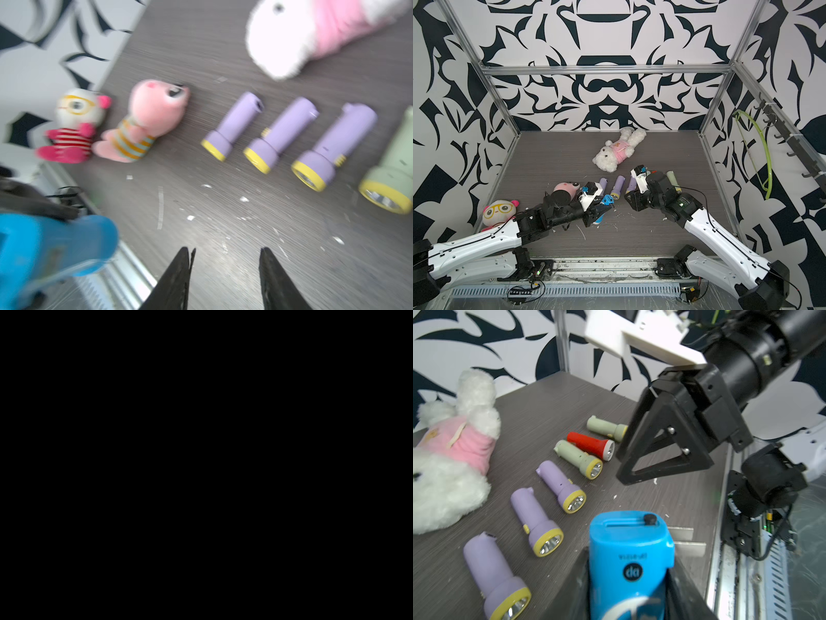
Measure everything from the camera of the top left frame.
Input: Determine how far the end effector tips are from the blue flashlight at pixel 43,249.
Output: around 90 mm
